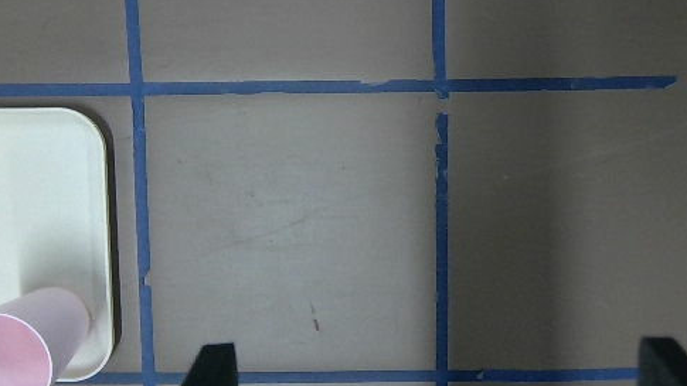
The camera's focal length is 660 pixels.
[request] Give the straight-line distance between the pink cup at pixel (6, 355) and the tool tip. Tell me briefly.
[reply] Straight-line range from the fingertips to the pink cup at pixel (6, 355): 44.1 cm.
